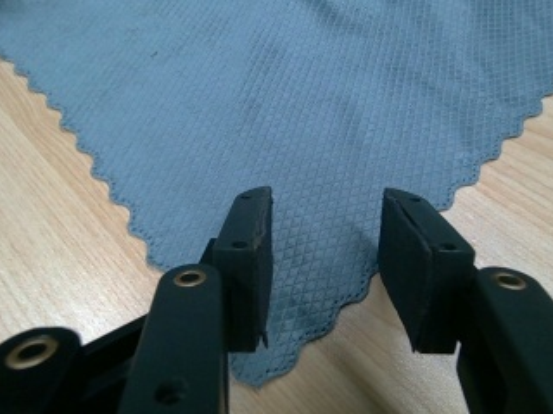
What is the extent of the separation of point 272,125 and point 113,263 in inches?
2.75

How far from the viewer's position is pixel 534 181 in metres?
0.12

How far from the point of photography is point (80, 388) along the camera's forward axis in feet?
0.19

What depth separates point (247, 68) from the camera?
15.1 centimetres

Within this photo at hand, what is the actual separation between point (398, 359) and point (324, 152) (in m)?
0.07

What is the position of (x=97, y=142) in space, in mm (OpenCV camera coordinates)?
(-64, -23, 139)

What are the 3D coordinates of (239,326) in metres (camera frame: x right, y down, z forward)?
(-0.007, 0.023, 0.074)

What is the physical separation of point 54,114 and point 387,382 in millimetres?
148

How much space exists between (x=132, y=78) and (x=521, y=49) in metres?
0.16

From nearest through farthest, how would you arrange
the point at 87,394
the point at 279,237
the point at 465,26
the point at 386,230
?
the point at 87,394 → the point at 386,230 → the point at 279,237 → the point at 465,26

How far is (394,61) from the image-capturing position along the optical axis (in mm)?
148

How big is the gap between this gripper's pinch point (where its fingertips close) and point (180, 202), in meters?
0.05

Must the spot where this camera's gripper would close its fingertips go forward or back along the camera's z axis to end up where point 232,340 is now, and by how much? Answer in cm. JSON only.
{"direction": "back", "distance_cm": 3.7}

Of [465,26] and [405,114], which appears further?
[465,26]

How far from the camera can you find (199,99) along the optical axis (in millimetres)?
145

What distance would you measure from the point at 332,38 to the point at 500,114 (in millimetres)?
73

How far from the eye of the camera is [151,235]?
119 millimetres

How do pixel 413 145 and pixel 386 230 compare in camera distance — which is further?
pixel 413 145

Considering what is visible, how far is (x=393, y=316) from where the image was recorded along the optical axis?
102 mm

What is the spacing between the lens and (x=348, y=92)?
14.2cm

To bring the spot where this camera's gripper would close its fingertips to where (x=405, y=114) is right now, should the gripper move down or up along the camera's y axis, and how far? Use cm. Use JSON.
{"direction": "up", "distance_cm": 4.0}

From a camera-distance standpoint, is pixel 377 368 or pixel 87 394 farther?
pixel 377 368

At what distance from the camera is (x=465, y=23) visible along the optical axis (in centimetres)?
15.6

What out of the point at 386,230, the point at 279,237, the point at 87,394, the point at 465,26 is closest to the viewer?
the point at 87,394

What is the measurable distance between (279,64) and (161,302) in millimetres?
116

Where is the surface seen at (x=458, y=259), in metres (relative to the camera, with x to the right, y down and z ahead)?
(0.033, 0.009, 0.066)

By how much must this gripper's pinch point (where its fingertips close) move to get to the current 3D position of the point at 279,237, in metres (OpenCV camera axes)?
(-0.014, 0.003, 0.003)
